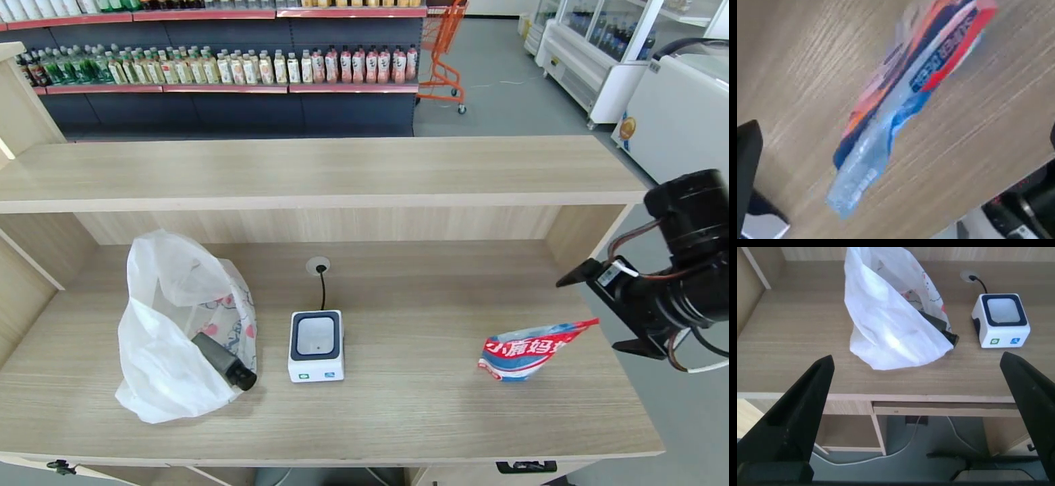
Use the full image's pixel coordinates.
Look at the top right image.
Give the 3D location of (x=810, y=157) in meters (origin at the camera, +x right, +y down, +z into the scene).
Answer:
(-0.096, 0.043, 0.408)

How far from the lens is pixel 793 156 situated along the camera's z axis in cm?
41.6

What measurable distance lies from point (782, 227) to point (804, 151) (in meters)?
0.116

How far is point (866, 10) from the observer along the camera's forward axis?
12.87 inches

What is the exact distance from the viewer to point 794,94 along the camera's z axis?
0.385 m

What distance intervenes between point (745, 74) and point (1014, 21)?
0.274 metres

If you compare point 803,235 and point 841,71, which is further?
point 803,235

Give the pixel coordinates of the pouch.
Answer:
(912, 72)

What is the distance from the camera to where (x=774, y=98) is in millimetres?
395

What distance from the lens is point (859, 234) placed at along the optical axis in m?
0.428

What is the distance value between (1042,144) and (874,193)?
6.95 inches

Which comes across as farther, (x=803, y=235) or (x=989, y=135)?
(x=803, y=235)

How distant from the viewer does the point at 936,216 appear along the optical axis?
384 mm

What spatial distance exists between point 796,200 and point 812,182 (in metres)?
0.041

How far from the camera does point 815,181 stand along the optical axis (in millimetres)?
419

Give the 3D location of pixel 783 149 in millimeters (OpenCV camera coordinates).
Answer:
(-129, 34, 417)

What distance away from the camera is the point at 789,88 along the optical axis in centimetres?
38.3
